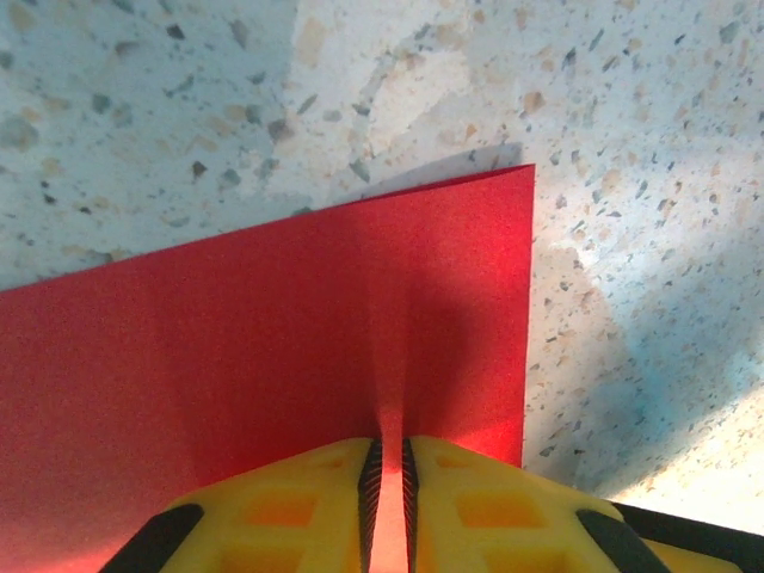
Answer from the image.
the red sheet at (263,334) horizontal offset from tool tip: Left by 19 millimetres.
